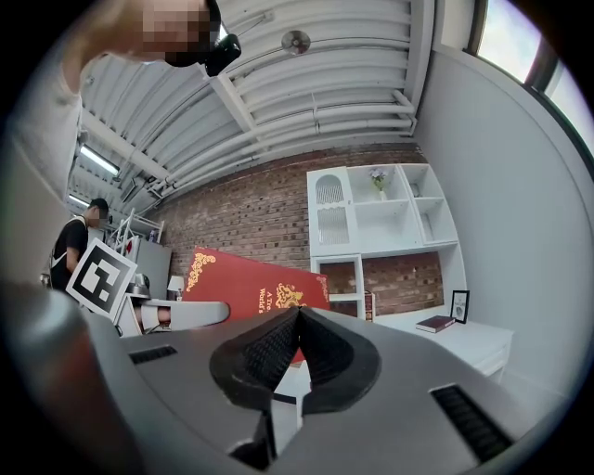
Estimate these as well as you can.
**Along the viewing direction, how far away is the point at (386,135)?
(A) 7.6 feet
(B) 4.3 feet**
(B) 4.3 feet

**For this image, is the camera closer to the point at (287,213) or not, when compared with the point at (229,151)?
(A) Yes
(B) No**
(A) Yes

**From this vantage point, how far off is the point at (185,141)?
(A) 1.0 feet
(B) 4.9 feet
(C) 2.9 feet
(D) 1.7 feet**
(B) 4.9 feet

